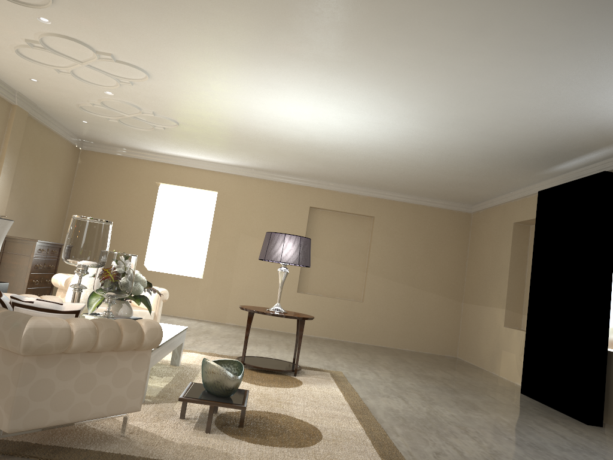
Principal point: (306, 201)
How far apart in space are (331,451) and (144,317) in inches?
103

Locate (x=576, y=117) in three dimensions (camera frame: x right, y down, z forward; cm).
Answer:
(209, -65, 410)

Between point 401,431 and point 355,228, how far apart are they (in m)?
5.24

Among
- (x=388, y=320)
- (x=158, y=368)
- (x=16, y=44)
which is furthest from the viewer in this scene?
(x=388, y=320)

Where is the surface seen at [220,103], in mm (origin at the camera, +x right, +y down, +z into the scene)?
(-832, -951, 5136)

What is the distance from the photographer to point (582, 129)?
4.34m

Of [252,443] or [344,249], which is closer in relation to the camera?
[252,443]

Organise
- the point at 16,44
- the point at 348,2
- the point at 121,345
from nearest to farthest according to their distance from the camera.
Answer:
1. the point at 121,345
2. the point at 348,2
3. the point at 16,44

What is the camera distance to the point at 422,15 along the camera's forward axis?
2.97m

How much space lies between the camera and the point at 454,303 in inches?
323

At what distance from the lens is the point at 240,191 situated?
8.20 m

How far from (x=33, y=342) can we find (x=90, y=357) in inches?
11.8

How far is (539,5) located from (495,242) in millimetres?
5128

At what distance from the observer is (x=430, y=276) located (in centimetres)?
823

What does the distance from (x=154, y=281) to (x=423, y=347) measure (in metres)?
4.19

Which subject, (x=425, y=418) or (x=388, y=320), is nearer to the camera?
(x=425, y=418)

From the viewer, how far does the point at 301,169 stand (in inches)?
303

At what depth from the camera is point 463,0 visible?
2759mm

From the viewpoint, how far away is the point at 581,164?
17.5ft

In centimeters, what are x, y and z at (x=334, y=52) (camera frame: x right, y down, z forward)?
(19, -102, 361)

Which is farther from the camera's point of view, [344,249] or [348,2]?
[344,249]

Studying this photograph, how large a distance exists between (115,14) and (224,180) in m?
4.74

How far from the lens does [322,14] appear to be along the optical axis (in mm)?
3123
